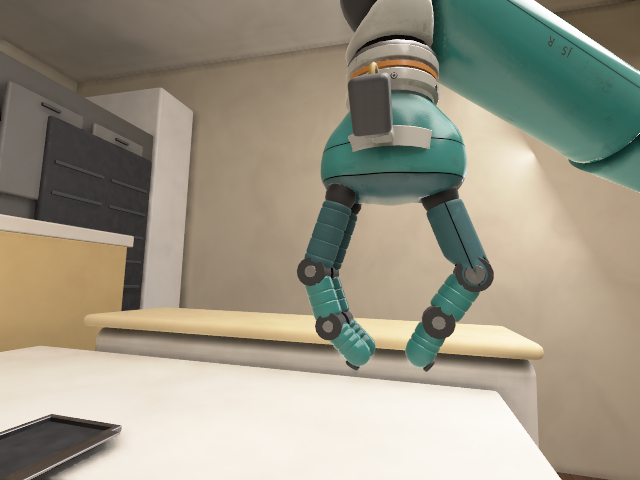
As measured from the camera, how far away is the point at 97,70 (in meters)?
3.04

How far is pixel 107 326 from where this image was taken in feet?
3.94

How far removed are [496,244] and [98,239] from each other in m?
2.15

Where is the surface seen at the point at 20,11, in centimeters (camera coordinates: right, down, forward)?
(-197.1, -150.4, 237.5)

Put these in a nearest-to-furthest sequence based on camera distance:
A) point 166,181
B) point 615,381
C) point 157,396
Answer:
point 157,396 → point 615,381 → point 166,181

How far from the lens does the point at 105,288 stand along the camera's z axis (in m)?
1.72

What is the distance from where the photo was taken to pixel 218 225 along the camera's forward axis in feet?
8.85

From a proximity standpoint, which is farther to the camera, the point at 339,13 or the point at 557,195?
the point at 339,13

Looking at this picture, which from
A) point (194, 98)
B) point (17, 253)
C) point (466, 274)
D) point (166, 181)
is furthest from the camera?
point (194, 98)

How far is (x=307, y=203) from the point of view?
253.1 cm

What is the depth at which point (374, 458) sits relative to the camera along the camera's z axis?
1.734ft

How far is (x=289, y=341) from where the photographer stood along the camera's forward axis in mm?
1089

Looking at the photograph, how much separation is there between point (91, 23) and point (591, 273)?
3541 millimetres

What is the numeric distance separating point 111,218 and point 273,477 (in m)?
1.99

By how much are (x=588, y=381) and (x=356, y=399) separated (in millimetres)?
1877

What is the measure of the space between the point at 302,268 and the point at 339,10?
8.327 ft

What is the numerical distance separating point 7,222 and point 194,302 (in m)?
1.48

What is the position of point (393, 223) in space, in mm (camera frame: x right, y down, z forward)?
(480, -108, 2357)

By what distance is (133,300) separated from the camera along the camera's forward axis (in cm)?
221.3

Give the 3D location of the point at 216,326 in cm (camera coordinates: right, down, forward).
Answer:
(-31.3, 26.2, 109.2)

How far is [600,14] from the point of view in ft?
7.14

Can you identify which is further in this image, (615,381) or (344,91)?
(344,91)

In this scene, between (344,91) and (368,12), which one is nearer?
(368,12)
